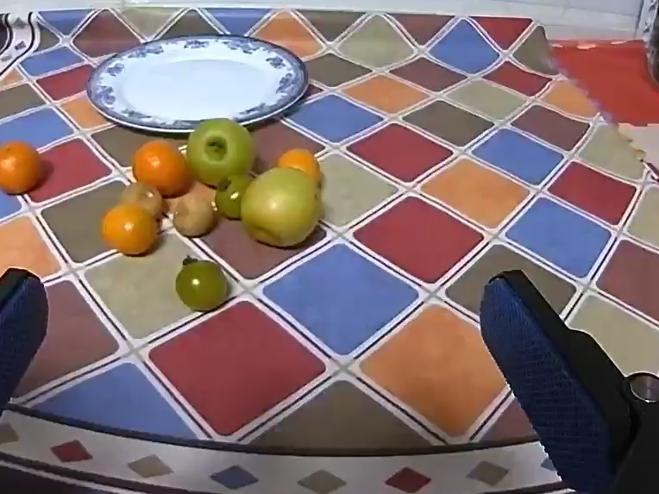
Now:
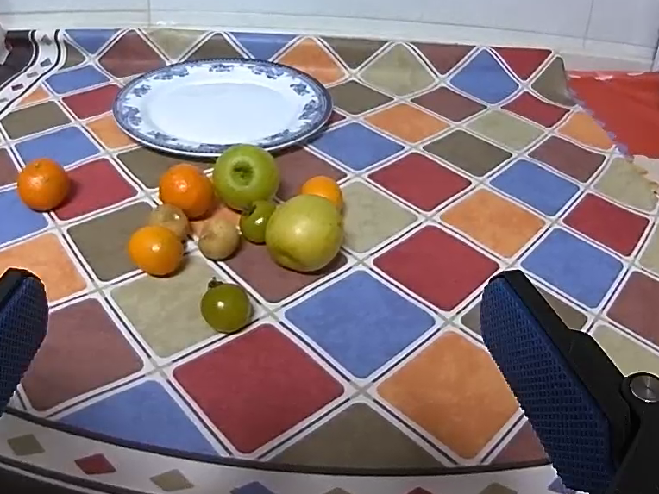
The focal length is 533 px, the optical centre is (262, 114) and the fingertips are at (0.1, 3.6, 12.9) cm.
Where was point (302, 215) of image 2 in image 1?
[278, 189]
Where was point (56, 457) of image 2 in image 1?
[31, 445]
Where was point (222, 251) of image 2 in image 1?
[197, 228]
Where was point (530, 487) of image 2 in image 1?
[521, 465]
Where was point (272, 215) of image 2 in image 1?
[247, 189]
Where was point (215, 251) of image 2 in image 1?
[189, 228]
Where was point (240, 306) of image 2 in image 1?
[216, 284]
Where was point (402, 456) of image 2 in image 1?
[388, 435]
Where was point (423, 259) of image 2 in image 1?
[404, 232]
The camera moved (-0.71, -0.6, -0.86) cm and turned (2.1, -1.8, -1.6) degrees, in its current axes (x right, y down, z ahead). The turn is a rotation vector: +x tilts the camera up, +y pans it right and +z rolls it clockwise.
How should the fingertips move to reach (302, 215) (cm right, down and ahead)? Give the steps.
Same point in image 1: (278, 189)
Lens distortion: small
Corrected for the turn = (278, 189) rotated by (-2.1, 1.8, 1.6) degrees = (293, 210)
Disparity in x = 293 - 302 = -9 px, too small to triangulate
Depth by eye: about 32.9 cm
Right of the camera: about 2.5 cm
Down from the camera: about 6.4 cm
From the fingertips = (right, down, depth) - fingertips = (2.5, 6.4, 32.9) - (0.1, 3.6, 12.9) = (2.4, 2.8, 20.0) cm
If I closed now, would that point be between the fingertips? no
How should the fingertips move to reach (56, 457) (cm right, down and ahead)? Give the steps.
Same point in image 1: (31, 445)
Lens distortion: too large to triangulate
Depth by eye: about 20.7 cm
Right of the camera: about -10.1 cm
Down from the camera: about 16.8 cm
From the fingertips = (right, down, depth) - fingertips = (-10.1, 16.8, 20.7) - (0.1, 3.6, 12.9) = (-10.2, 13.2, 7.8) cm
If I closed now, would that point be between the fingertips? no
